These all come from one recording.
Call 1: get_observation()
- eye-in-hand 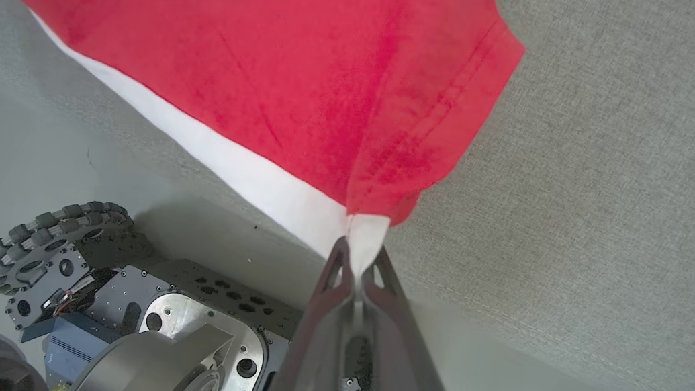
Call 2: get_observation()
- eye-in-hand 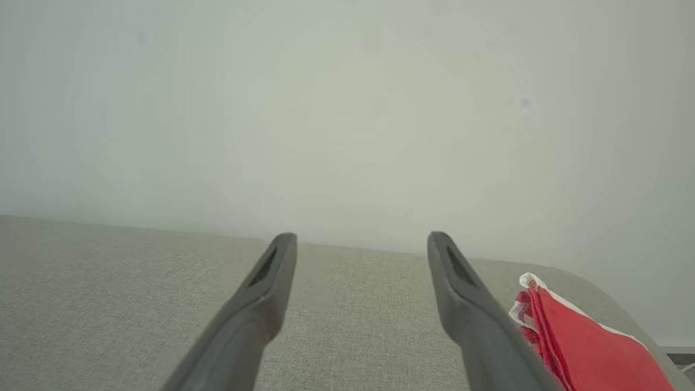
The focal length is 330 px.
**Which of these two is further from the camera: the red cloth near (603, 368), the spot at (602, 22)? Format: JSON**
{"value": "spot at (602, 22)"}

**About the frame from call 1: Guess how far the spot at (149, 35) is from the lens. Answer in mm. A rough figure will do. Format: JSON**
{"value_mm": 192}

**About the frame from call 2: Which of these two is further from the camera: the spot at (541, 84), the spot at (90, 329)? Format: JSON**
{"value": "spot at (541, 84)"}

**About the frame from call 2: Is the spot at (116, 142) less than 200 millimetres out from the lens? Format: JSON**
{"value": false}

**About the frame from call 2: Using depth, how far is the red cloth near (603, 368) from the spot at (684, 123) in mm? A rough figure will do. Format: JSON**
{"value_mm": 470}

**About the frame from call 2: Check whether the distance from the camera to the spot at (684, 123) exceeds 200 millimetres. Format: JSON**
{"value": true}

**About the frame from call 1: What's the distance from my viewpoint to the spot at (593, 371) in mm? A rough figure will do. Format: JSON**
{"value_mm": 171}

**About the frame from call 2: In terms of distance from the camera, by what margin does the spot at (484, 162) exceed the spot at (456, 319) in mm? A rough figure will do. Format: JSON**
{"value_mm": 422}

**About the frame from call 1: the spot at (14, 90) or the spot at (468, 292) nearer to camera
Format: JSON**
{"value": "spot at (468, 292)"}

